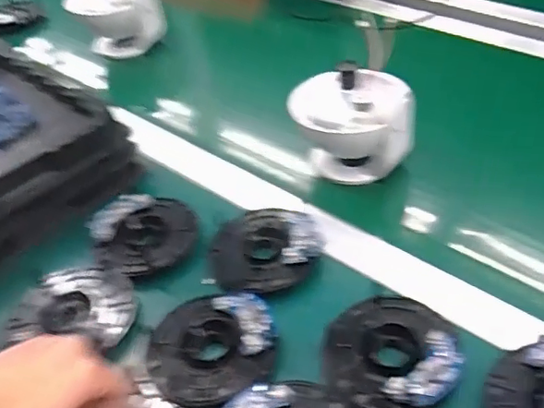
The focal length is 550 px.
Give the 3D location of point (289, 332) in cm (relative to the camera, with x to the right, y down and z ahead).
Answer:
(1.5, 10.7, 45.6)

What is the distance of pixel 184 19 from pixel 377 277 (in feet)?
3.072

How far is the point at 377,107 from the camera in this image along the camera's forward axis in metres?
0.533

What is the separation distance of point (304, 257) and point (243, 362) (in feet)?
0.355

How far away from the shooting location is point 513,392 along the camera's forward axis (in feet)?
1.202

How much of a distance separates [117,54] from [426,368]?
70.1 cm

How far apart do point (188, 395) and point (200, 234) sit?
0.588 ft

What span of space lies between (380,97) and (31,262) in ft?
1.274

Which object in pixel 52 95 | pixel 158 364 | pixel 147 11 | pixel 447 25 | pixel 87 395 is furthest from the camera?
pixel 447 25

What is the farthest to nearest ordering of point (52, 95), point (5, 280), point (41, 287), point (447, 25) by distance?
point (447, 25) → point (52, 95) → point (5, 280) → point (41, 287)

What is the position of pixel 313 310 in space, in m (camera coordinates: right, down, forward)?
(0.037, 0.092, 0.476)

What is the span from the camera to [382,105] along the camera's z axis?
53.3 cm

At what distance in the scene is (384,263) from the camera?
53.7 cm

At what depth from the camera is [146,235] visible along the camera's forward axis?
55.6 cm

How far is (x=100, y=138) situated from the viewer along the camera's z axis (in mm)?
595

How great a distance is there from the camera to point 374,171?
1.913 ft

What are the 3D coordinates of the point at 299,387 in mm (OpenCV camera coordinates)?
(20, 132, 393)

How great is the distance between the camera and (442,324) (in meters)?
0.416

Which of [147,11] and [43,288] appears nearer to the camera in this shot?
[43,288]

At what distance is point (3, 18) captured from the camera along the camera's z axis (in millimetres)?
1012

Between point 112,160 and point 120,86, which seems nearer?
point 112,160

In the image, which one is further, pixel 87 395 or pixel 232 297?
pixel 232 297

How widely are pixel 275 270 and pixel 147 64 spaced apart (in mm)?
583
